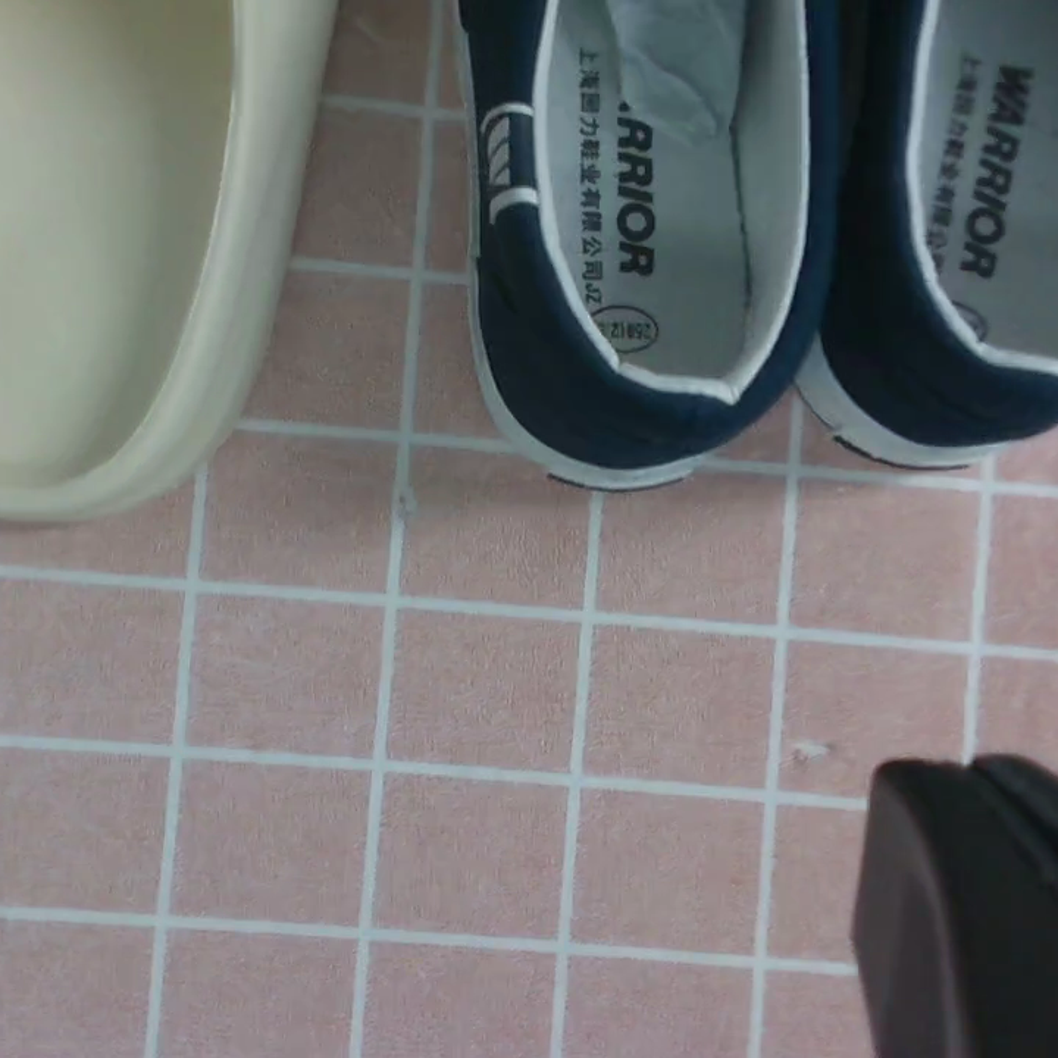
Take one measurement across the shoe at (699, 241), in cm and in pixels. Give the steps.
Actual size ≈ 7.4 cm
Opposite edges: (472, 246), (832, 239)
Apparent size = √((832 - 472)² + (246 - 239)²) = 360 px
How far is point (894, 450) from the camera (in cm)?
31.7
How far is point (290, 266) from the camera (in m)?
0.334
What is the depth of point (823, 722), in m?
0.336
